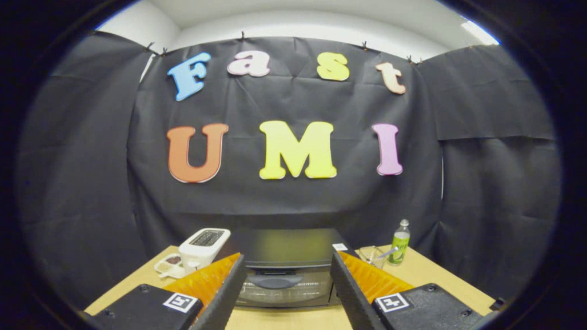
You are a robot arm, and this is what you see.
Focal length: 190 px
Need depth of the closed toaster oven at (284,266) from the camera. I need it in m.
0.307 meters.

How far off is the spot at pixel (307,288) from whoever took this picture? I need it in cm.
32.2 centimeters.

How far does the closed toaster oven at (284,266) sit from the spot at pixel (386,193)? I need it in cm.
72.5 centimeters.

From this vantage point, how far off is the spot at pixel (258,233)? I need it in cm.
49.4 centimeters.

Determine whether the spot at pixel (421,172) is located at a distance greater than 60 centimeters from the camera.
Yes.

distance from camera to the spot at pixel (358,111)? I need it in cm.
93.6 centimeters.

